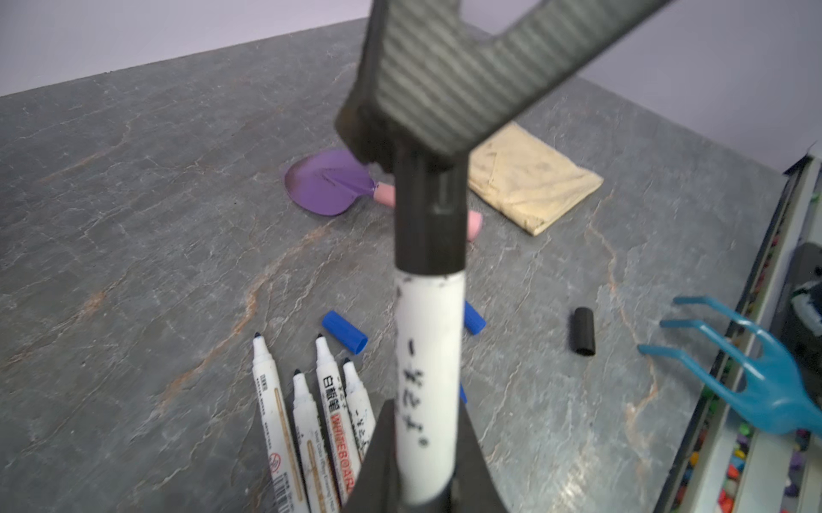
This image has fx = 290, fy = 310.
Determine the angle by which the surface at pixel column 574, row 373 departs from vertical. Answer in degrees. 90 degrees.
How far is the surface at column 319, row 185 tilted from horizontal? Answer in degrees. 32 degrees.
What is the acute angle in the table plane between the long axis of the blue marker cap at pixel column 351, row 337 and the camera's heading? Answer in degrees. 60 degrees.
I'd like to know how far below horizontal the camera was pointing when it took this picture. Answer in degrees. 54 degrees.
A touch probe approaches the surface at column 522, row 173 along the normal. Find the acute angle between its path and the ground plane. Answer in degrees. 85 degrees.
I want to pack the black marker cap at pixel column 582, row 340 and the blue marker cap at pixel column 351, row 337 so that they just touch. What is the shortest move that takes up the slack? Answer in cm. 15.5 centimetres.
